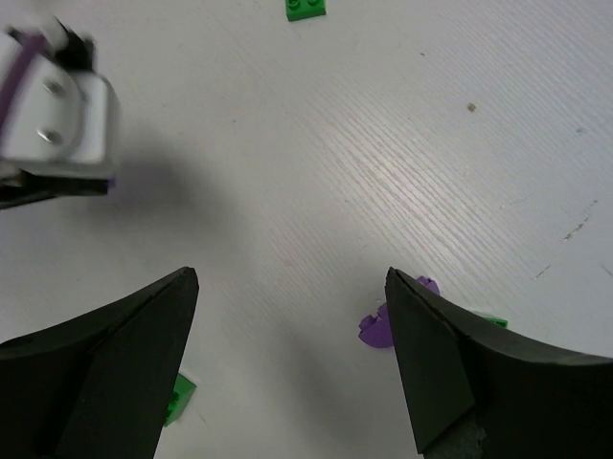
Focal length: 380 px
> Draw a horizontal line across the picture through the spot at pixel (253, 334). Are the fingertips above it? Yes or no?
yes
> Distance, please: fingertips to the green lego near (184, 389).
roughly 8.2 inches
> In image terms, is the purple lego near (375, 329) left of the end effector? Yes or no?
no
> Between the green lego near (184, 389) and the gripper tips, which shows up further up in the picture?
the gripper tips
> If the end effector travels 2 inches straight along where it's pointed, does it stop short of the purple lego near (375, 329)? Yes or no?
no
